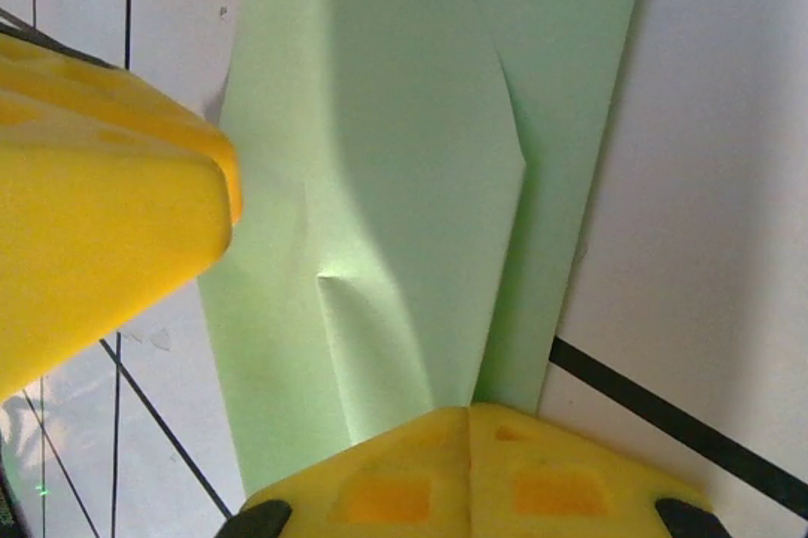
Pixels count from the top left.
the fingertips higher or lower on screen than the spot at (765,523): higher
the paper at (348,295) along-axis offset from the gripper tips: 2.0 centimeters
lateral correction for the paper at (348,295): 2.1 centimeters to the left
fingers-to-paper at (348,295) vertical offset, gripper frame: 1.3 centimeters up
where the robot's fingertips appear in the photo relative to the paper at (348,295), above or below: below
